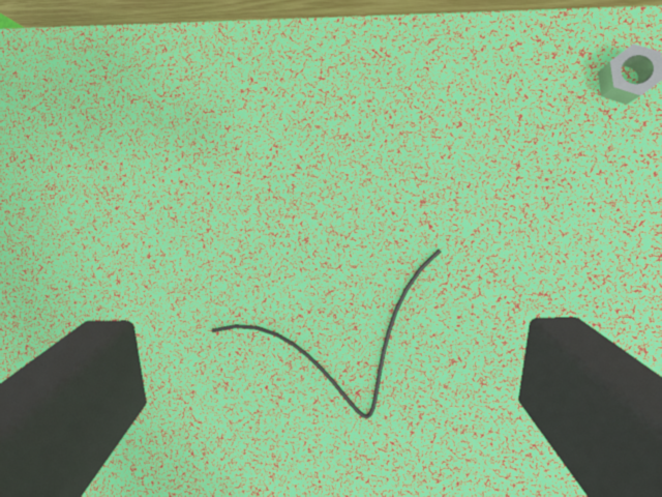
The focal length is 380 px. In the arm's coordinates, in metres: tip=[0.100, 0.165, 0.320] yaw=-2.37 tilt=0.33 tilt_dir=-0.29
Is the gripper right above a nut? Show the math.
Nut: at (643, 69)
Where the gripper would land: (378, 278)
Gap right in the picture ≈ 0.229 m
Gap up in the picture ≈ 0.181 m
Picture right, in the arm's axes = (cos(yaw), sin(yaw)) = (cos(-2.37), sin(-2.37)) = (-0.717, -0.697)
Picture up, in the arm's axes = (-sin(yaw), cos(yaw)) = (0.697, -0.717)
Move = gap right · picture right + gap up · picture up = 0.229 · (-0.717, -0.697) + 0.181 · (0.697, -0.717) = (-0.038, -0.289) m
New position = tip + move = (0.100, 0.165) + (-0.038, -0.289) = (0.062, -0.124) m
Distance to move = √((-0.038)² + (-0.289)²) = 0.291 m
Lined up (within 0.02 m)? 0.291 ≥ 0.02, so no
